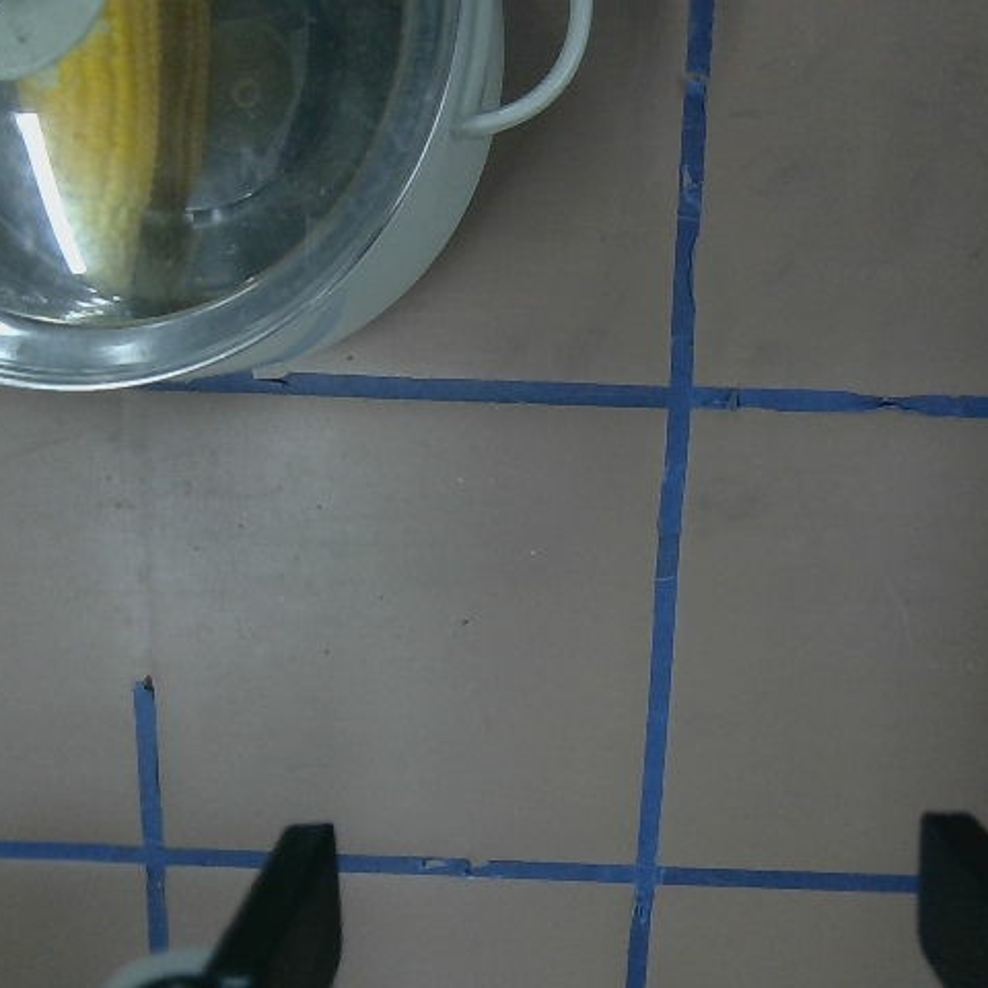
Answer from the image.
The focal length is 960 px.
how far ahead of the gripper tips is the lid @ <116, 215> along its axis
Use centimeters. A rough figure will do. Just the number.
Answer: 19
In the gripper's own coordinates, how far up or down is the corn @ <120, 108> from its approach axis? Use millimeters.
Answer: 167 up
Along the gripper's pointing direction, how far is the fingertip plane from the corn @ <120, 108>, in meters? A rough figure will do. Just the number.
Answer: 0.18
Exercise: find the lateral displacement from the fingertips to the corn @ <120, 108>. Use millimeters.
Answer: 156 left
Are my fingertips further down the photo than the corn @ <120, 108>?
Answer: yes
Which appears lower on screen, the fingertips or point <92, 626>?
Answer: the fingertips
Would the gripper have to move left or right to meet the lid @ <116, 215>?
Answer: left
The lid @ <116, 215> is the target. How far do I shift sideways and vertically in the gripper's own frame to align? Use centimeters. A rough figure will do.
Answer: 16 left and 13 up
